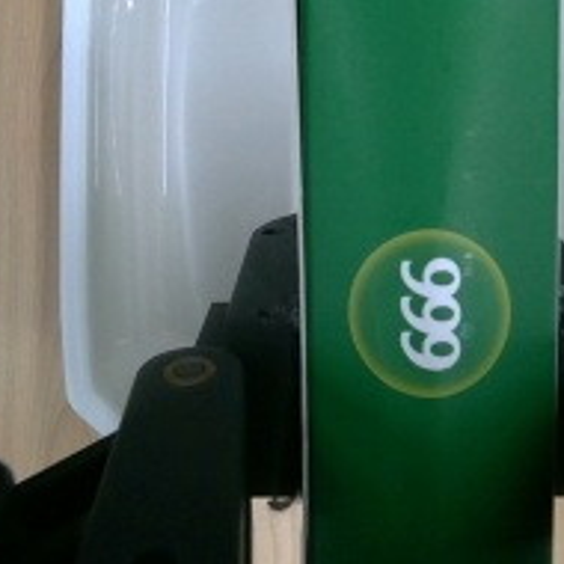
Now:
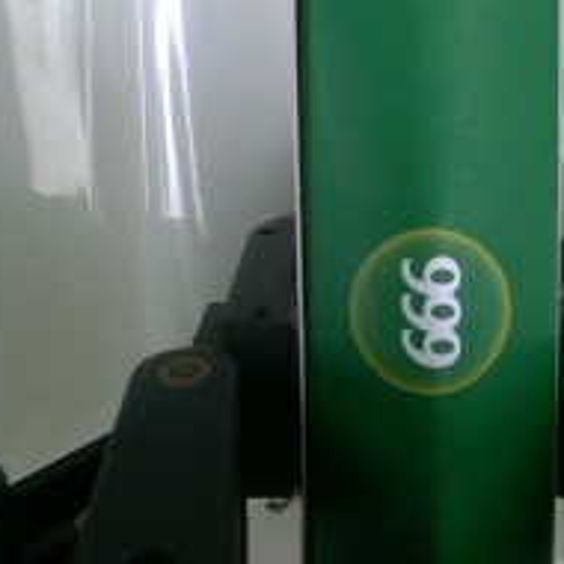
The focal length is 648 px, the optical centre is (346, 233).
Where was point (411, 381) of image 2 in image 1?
moved
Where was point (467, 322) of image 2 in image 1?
moved
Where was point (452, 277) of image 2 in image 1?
moved
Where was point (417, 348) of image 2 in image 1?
moved
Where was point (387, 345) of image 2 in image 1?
moved
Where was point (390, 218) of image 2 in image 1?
moved
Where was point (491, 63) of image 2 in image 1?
moved
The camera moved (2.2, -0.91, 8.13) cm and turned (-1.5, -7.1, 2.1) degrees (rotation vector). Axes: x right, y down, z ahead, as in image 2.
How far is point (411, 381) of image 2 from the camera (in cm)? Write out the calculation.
Same point in image 1: it moved, so can't triangulate
Estimated depth ≈ 6.8 cm
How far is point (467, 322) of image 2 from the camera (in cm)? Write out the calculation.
Same point in image 1: it moved, so can't triangulate
Estimated depth ≈ 6.8 cm
